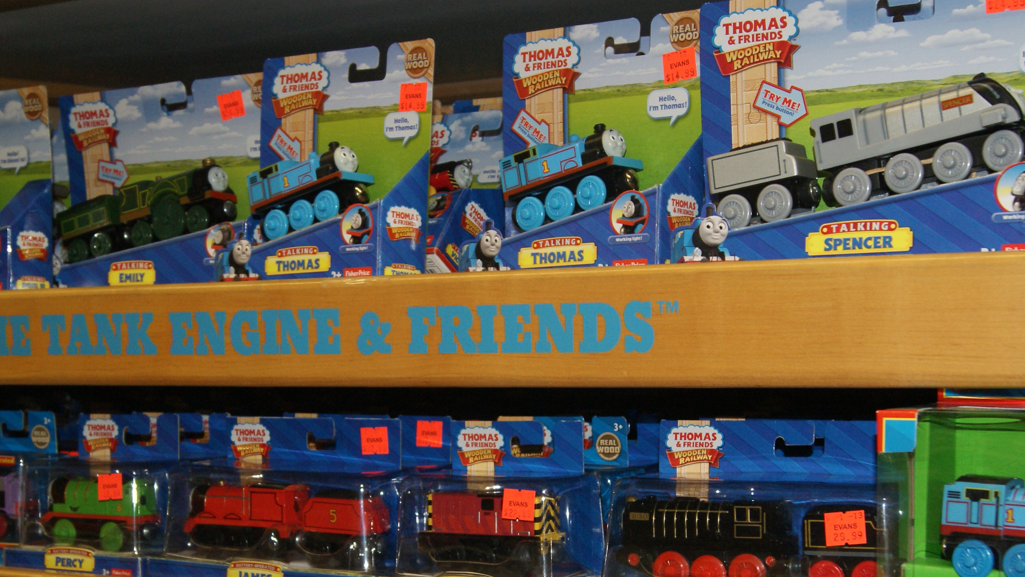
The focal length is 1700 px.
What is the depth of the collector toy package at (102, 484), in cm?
113.9
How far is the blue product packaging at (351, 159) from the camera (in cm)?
101.4
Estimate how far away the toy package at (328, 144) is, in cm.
101.4
